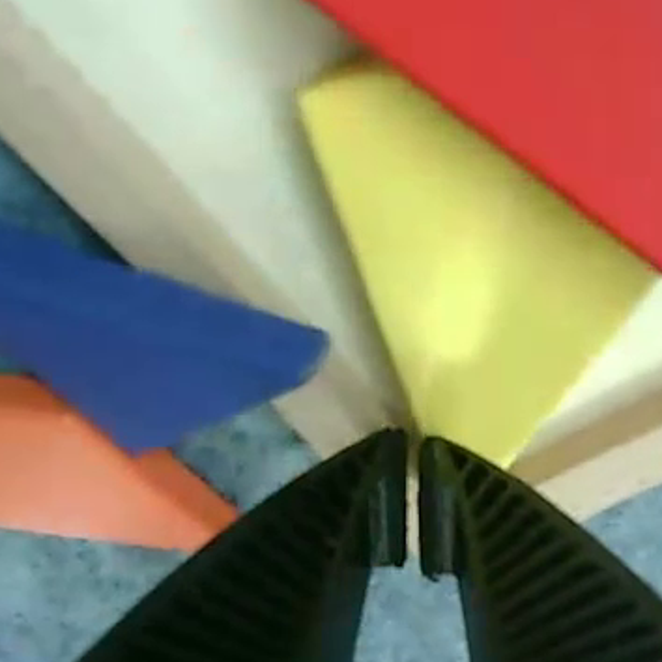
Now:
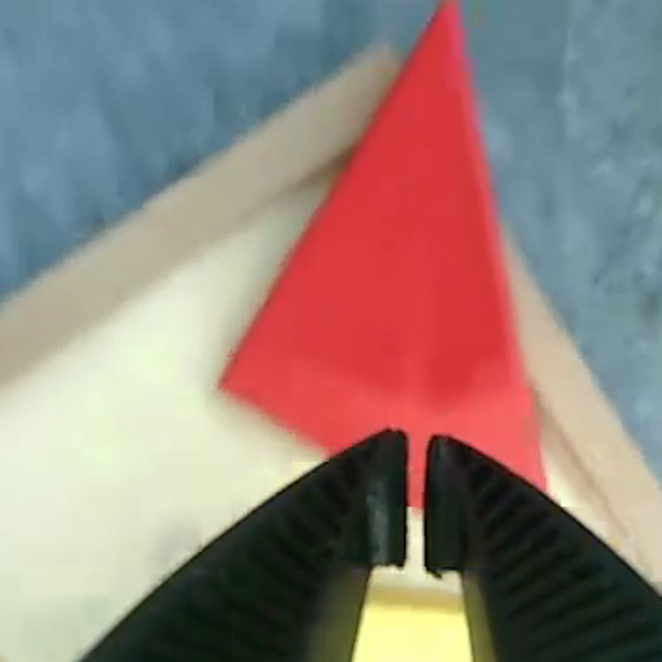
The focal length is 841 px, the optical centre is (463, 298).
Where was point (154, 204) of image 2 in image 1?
out of view
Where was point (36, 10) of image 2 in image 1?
out of view
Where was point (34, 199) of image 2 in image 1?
out of view
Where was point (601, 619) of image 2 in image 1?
on the gripper
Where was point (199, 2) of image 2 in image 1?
out of view
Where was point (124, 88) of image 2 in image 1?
out of view
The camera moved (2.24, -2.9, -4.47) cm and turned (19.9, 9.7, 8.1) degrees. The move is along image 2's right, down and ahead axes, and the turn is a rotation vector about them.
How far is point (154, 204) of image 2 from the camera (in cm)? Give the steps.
Same point in image 1: out of view, so can't triangulate
Depth by eye ≈ 12.9 cm
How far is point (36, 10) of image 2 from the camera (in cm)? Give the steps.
Same point in image 1: out of view, so can't triangulate
Depth by eye ≈ 13.0 cm
